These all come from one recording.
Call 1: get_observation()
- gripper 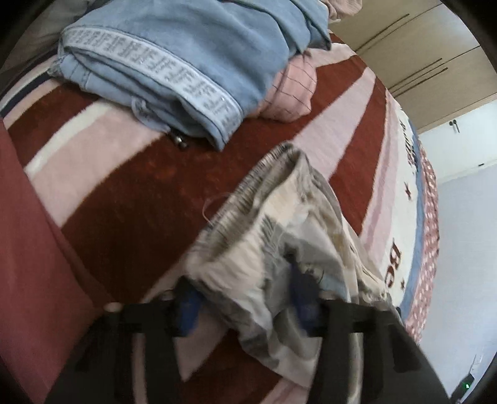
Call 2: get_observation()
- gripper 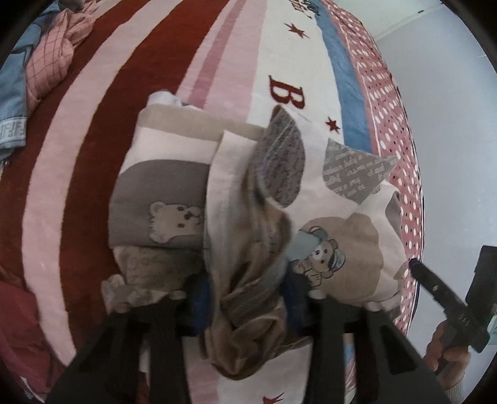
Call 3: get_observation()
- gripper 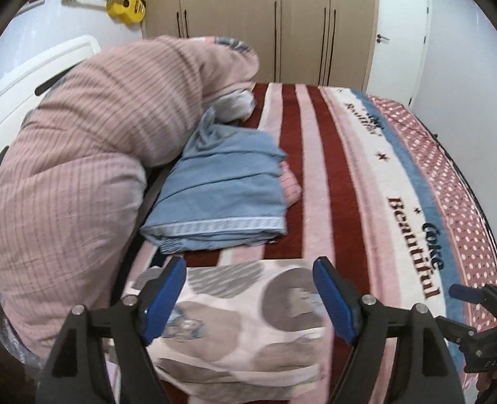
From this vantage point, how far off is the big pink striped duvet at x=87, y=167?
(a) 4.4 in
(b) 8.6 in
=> b
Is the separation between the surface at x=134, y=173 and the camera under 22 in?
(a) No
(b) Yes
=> b
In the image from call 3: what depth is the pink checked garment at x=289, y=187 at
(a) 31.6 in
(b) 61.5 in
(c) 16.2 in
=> c
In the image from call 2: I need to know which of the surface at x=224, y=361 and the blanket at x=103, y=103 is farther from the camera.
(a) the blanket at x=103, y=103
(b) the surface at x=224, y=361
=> a
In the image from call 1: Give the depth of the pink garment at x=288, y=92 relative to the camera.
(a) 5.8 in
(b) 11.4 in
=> a
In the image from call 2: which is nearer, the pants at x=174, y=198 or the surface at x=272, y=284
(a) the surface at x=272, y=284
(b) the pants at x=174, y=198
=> a
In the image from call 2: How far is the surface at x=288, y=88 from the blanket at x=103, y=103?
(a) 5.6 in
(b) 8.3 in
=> b
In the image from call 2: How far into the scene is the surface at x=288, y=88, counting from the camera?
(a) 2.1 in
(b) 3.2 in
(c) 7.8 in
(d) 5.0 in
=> c
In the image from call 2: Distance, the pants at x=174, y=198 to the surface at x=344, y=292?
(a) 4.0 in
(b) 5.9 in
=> b
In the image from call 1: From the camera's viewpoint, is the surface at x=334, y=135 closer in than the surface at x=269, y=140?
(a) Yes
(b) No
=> b
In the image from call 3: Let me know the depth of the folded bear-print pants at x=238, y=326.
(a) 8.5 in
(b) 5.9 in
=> a
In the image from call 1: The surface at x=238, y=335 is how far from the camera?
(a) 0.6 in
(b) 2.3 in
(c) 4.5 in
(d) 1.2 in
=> c
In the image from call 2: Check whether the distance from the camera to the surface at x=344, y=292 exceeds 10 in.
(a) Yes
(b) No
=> b
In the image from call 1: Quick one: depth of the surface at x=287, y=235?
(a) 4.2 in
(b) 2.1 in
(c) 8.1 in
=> a
